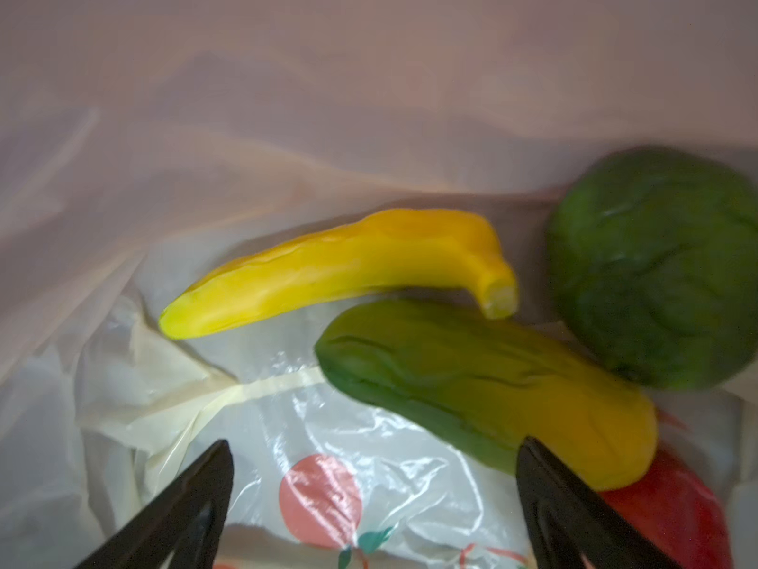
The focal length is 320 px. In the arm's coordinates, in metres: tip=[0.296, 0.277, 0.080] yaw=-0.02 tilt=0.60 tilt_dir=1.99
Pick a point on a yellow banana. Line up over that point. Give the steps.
Yellow banana: at (402, 247)
Where the gripper would land: (404, 396)
Error right in the picture ≈ 0.006 m
Error up in the picture ≈ 0.064 m
Picture right, in the arm's axes = (cos(yaw), sin(yaw)) = (cos(-0.02), sin(-0.02)) = (1.000, -0.020)
Picture up, in the arm's axes = (-sin(yaw), cos(yaw)) = (0.020, 1.000)
Move = error right × picture right + error up × picture up = 0.006 × (1.000, -0.020) + 0.064 × (0.020, 1.000) = (0.007, 0.064) m
Goal = tip + move = (0.296, 0.277) + (0.007, 0.064) = (0.303, 0.341) m
Length of the move = √(0.007² + 0.064²) = 0.064 m
Lined up before the move (within 0.02 m)? 0.064 ≥ 0.02, so no
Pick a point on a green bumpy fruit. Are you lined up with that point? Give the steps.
Green bumpy fruit: at (482, 380)
Where the gripper would land: (404, 396)
Error right in the picture ≈ 0.034 m
Error up in the picture ≈ 0.018 m
Picture right, in the arm's axes = (cos(yaw), sin(yaw)) = (cos(-0.02), sin(-0.02)) = (1.000, -0.020)
Picture up, in the arm's axes = (-sin(yaw), cos(yaw)) = (0.020, 1.000)
Move = error right × picture right + error up × picture up = 0.034 × (1.000, -0.020) + 0.018 × (0.020, 1.000) = (0.034, 0.017) m
Goal = tip + move = (0.296, 0.277) + (0.034, 0.017) = (0.330, 0.294) m
Length of the move = √(0.034² + 0.017²) = 0.038 m
Lined up (within 0.02 m)? 0.038 ≥ 0.02, so no
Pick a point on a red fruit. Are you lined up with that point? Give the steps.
Red fruit: at (668, 504)
Where the gripper would land: (404, 396)
Error right in the picture ≈ 0.095 m
Error up in the picture ≈ -0.022 m
Picture right, in the arm's axes = (cos(yaw), sin(yaw)) = (cos(-0.02), sin(-0.02)) = (1.000, -0.020)
Picture up, in the arm's axes = (-sin(yaw), cos(yaw)) = (0.020, 1.000)
Move = error right × picture right + error up × picture up = 0.095 × (1.000, -0.020) + (-0.022) × (0.020, 1.000) = (0.095, -0.024) m
Goal = tip + move = (0.296, 0.277) + (0.095, -0.024) = (0.391, 0.253) m
Length of the move = √(0.095² + (-0.024)²) = 0.098 m
Lined up (within 0.02 m)? 0.098 ≥ 0.02, so no
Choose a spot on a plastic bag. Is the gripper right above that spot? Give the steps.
Plastic bag: at (121, 125)
Where the gripper would land: (404, 396)
Error right in the picture ≈ -0.181 m
Error up in the picture ≈ 0.149 m
Picture right, in the arm's axes = (cos(yaw), sin(yaw)) = (cos(-0.02), sin(-0.02)) = (1.000, -0.020)
Picture up, in the arm's axes = (-sin(yaw), cos(yaw)) = (0.020, 1.000)
Move = error right × picture right + error up × picture up = -0.181 × (1.000, -0.020) + 0.149 × (0.020, 1.000) = (-0.178, 0.153) m
Goal = tip + move = (0.296, 0.277) + (-0.178, 0.153) = (0.118, 0.430) m
Length of the move = √((-0.178)² + 0.153²) = 0.235 m
Lined up (within 0.02 m)? 0.235 ≥ 0.02, so no
